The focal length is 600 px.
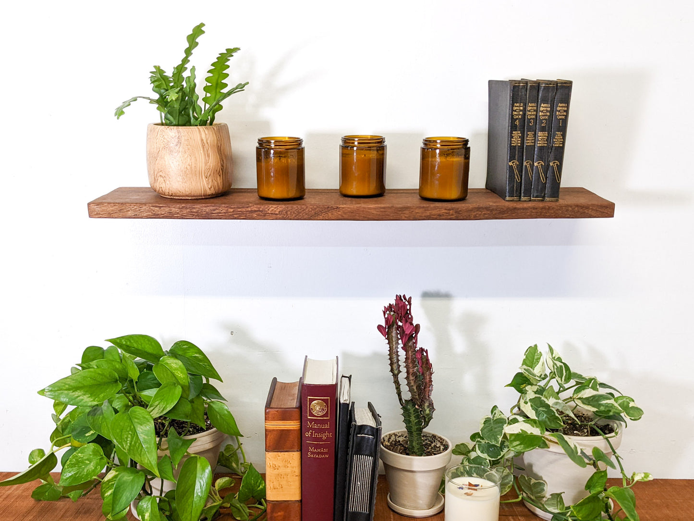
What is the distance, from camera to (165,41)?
1.08 m

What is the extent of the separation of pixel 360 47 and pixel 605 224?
57cm

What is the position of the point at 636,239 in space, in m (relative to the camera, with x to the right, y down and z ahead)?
(0.56, -0.04, 1.15)

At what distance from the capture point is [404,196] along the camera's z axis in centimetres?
105

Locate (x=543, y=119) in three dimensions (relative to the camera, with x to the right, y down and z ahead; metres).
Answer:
(0.32, -0.23, 0.96)

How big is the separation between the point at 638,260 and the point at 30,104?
3.89ft

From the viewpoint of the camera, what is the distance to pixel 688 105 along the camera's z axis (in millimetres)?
1107

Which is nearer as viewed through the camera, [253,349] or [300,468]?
[300,468]

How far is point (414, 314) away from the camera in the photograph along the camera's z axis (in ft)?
3.88

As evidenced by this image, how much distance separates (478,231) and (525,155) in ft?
0.69

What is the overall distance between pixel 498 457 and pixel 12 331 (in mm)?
960

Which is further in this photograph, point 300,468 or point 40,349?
point 40,349

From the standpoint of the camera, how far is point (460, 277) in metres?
1.17

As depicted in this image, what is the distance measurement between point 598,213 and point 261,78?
63 cm

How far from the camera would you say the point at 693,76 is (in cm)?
110

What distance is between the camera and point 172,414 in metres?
0.95

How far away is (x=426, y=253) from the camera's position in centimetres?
116

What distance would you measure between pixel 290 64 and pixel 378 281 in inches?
17.2

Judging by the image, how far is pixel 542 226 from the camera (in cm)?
115

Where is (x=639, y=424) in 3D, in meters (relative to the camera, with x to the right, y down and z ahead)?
(0.59, 0.33, 1.21)
